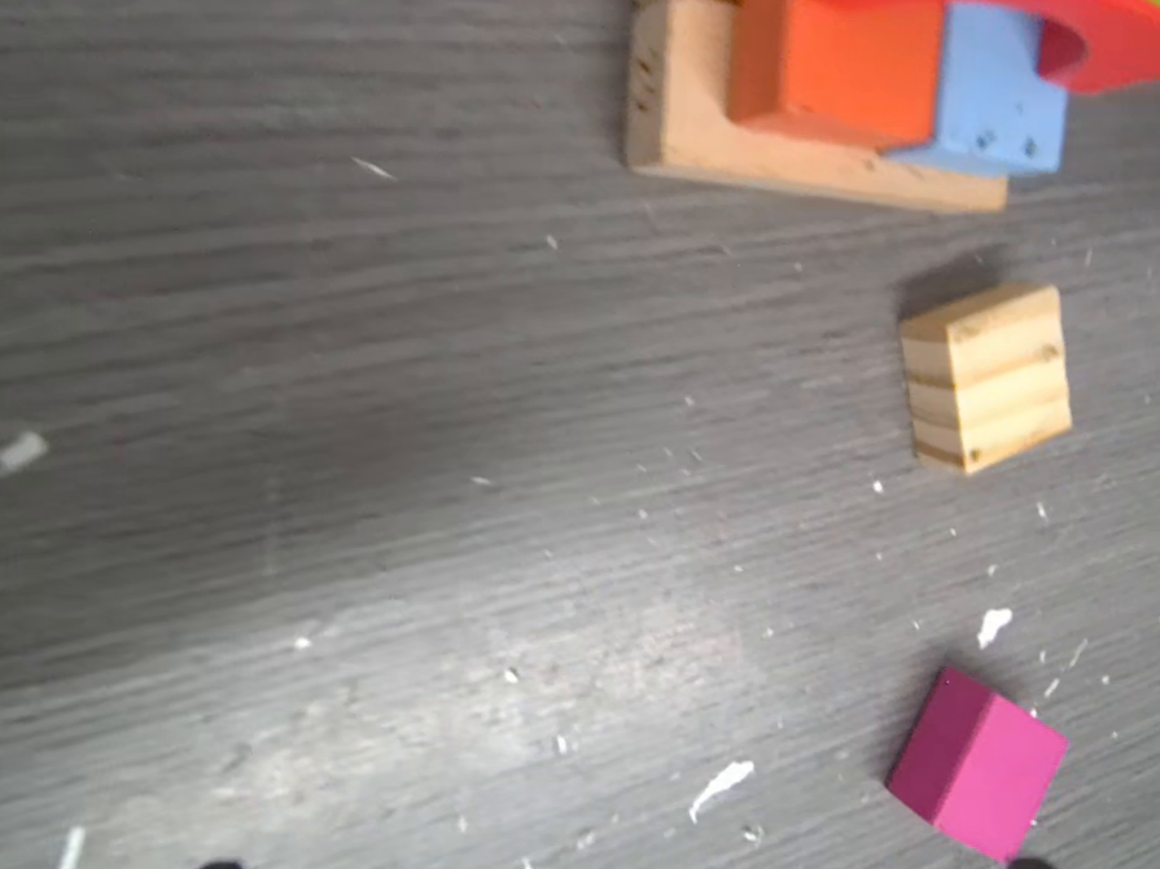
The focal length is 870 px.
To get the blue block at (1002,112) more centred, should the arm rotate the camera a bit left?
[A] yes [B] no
[B]

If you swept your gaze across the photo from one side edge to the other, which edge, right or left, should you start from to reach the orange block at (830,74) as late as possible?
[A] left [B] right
[A]

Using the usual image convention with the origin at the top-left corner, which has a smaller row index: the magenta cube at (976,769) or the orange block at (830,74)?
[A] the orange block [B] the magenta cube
[A]

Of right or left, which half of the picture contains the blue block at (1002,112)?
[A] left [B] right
[B]

